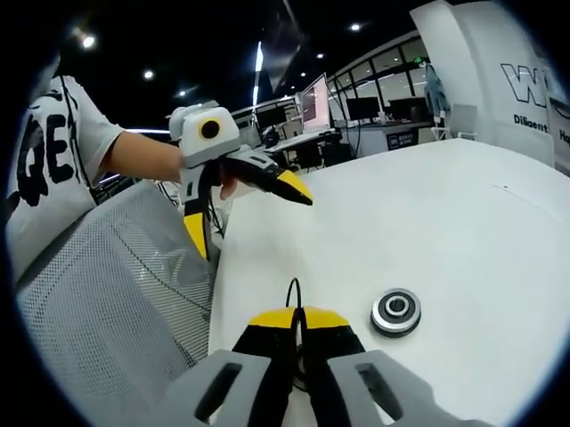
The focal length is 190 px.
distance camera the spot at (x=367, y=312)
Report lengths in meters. Maybe 0.144 m.
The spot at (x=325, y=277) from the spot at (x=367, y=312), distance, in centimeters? Close to 6.6 cm.
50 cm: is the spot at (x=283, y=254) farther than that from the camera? no
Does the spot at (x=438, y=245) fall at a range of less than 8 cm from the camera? no
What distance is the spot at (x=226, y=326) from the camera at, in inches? Looks like 6.6 in.
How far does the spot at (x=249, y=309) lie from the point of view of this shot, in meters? It's 0.186 m away.
